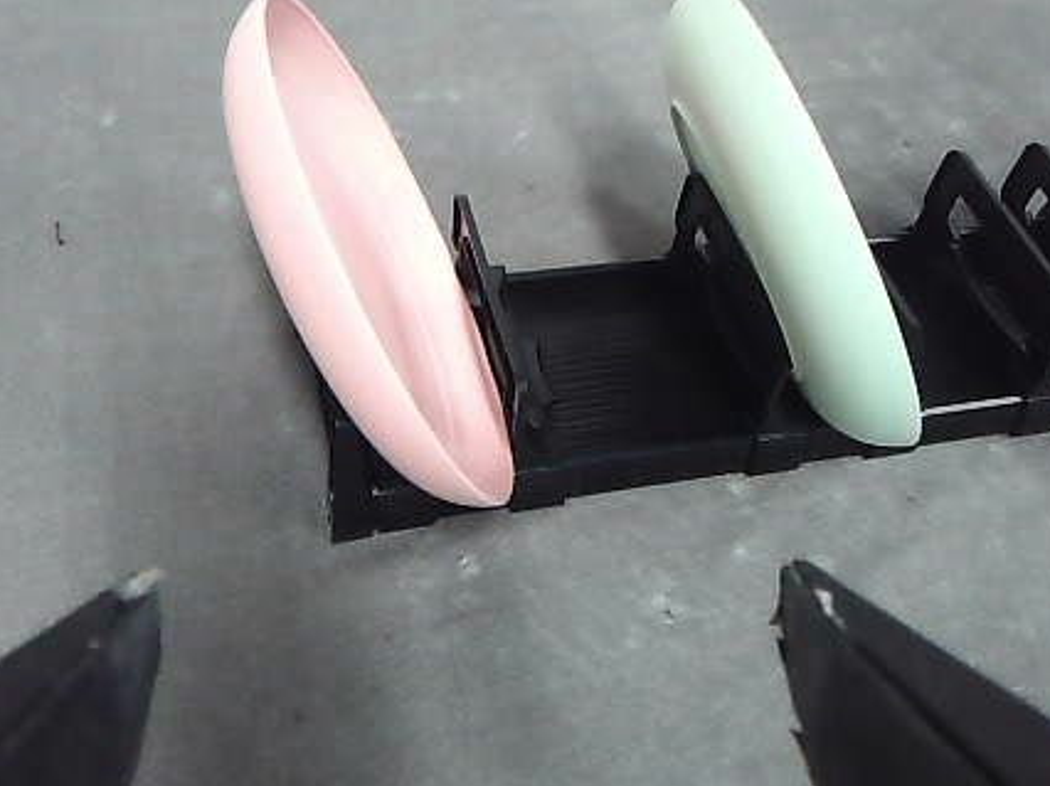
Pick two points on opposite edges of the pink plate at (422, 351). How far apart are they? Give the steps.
Physical size: about 16.9 cm
Edges: (243, 16), (475, 504)
Apparent size = sqrt((475 - 243)^2 + (504 - 16)^2) = 540 px
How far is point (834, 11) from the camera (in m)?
0.722
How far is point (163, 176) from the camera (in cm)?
56.2
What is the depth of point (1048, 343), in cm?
47.8
